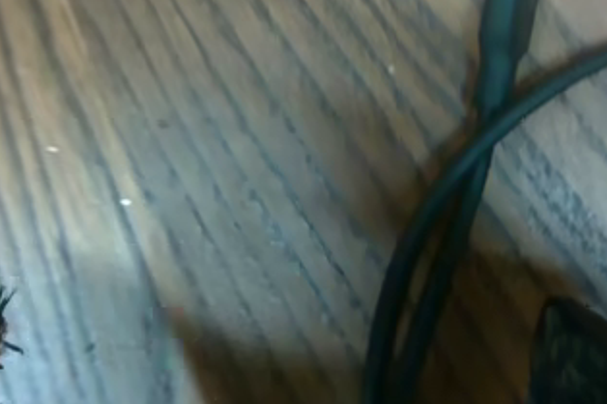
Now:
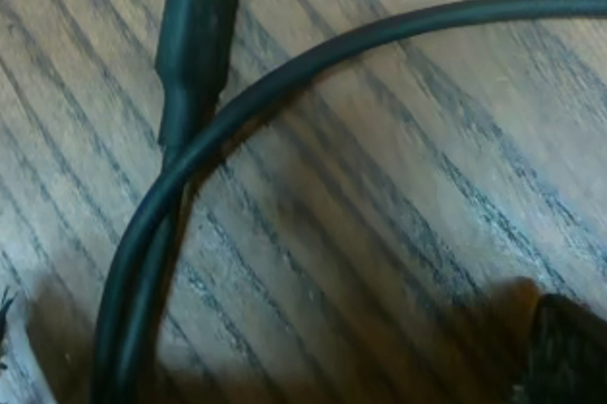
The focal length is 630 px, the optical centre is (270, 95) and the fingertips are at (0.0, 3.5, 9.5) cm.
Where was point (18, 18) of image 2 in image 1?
out of view
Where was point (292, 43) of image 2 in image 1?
[459, 27]
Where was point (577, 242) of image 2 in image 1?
out of view
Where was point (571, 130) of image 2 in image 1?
out of view
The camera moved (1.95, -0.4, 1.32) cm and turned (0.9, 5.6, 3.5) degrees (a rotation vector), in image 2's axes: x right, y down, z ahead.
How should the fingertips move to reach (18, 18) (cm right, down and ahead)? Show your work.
Same point in image 1: out of view, so can't triangulate
Depth ≈ 11.5 cm
Right of the camera = (x - centre x) · depth / focal length = (18 - 270) · 11.5 / 630 = -4.6 cm
Down from the camera = (y - centre y) · depth / focal length = (18 - 95) · 11.5 / 630 = -1.4 cm
Offset = (right, down, depth) - fingertips = (-4.6, -1.4, 11.5) - (0.0, 3.5, 9.5) = (-4.6, -4.9, 2.0) cm
Between the fingers? no
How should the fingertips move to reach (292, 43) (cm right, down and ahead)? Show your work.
Same point in image 1: (459, 27)
Lens distortion: small
With the camera's turn undone = (459, 27) rotated by (-0.9, -5.6, -3.5) degrees = (389, 29)
Parallax in x = 389 - 292 = 97 px
Pixels from centre = 389 - 270 = 119 px
Depth = (focal length · move right - pixels from centre · move ahead) / parallax = (630 · 1.95 - 119 · 1.32) / 97 = (1228.5 - 157.08) / 97 = 1071.42 / 97 = 11.0 cm
Right of the camera = (x - centre x) · depth / focal length = (292 - 270) · 11.0 / 630 = 0.4 cm
Down from the camera = (y - centre y) · depth / focal length = (43 - 95) · 11.0 / 630 = -0.9 cm
Offset = (right, down, depth) - fingertips = (0.4, -0.9, 11.0) - (0.0, 3.5, 9.5) = (0.4, -4.4, 1.5) cm
Between the fingers? no
